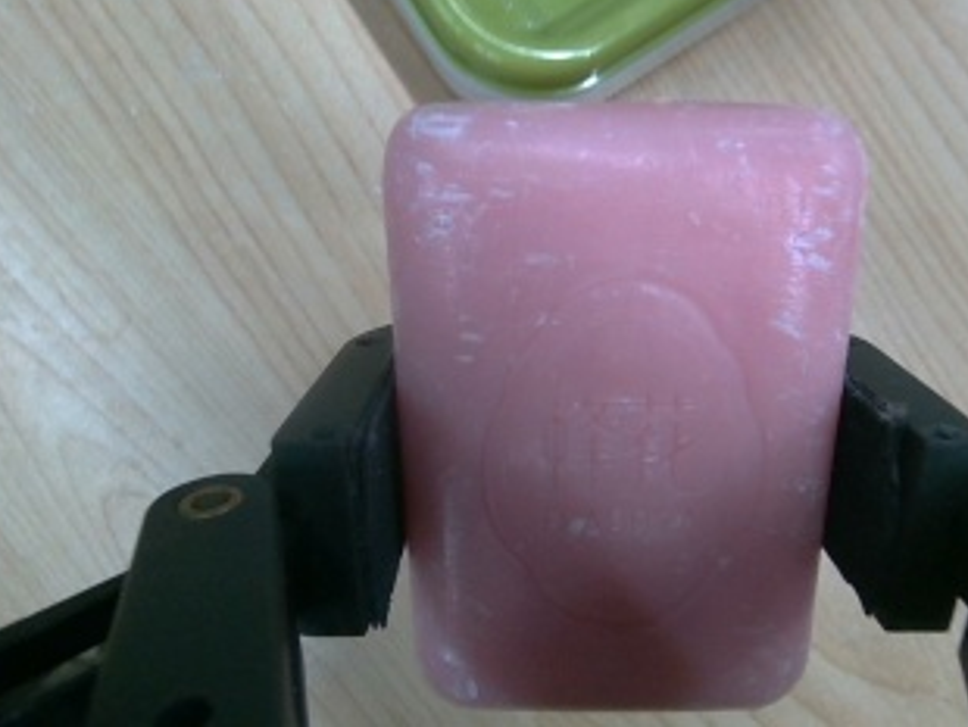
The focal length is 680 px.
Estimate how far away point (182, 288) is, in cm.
14.3
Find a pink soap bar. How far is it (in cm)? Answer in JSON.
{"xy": [626, 235], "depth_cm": 6.8}
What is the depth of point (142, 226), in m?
0.142
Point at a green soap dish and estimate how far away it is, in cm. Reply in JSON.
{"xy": [548, 39], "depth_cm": 10.8}
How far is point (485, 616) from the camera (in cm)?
7.9
